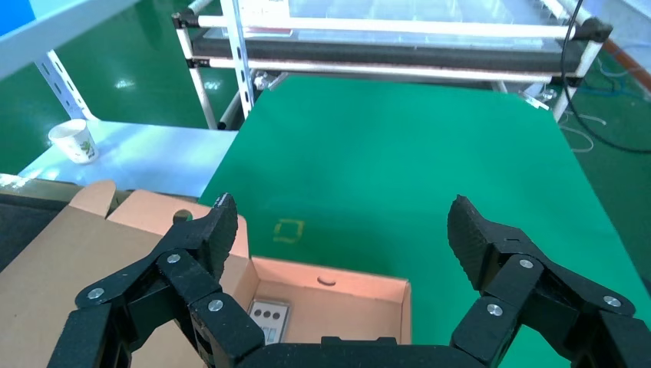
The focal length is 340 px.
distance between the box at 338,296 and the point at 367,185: 18.2 centimeters
